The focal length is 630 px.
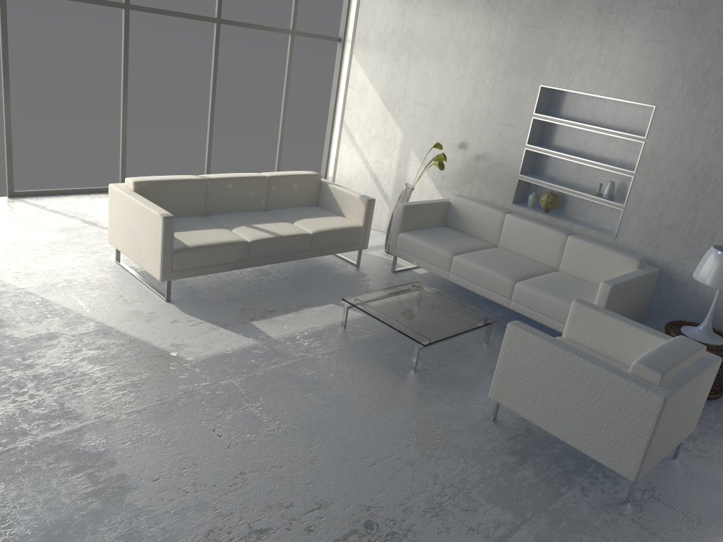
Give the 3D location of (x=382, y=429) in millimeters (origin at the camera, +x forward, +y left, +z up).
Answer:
(3129, -104, -792)

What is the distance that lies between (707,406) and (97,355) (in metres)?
3.64

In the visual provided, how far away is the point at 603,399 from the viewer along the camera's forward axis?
2811mm

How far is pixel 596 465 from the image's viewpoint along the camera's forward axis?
3.12 m

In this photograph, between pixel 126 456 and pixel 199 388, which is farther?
pixel 199 388

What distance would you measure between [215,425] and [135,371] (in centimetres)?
63

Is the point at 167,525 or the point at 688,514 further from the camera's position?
the point at 688,514

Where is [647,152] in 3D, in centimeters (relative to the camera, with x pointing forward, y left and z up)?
(447, -204, 85)

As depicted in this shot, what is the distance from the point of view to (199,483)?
257 cm

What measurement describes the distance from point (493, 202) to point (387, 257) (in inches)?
41.4

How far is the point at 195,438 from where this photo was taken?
9.31 feet

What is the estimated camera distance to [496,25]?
5190 mm

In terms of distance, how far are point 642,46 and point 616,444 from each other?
296cm

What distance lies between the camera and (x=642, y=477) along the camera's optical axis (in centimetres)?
309

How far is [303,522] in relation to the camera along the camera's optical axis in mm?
2455

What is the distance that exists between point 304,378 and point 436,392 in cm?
75

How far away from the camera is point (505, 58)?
5.17 meters

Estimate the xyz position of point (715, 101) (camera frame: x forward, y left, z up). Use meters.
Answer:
(4.12, -2.33, 1.12)

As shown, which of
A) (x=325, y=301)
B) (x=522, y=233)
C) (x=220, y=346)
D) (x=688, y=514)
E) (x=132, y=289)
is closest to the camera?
(x=688, y=514)

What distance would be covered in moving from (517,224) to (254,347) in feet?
8.04

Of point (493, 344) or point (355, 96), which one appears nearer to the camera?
point (493, 344)

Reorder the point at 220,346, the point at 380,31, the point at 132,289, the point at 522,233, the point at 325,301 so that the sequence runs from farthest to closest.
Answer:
1. the point at 380,31
2. the point at 522,233
3. the point at 325,301
4. the point at 132,289
5. the point at 220,346

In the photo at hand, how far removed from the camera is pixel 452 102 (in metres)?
5.61
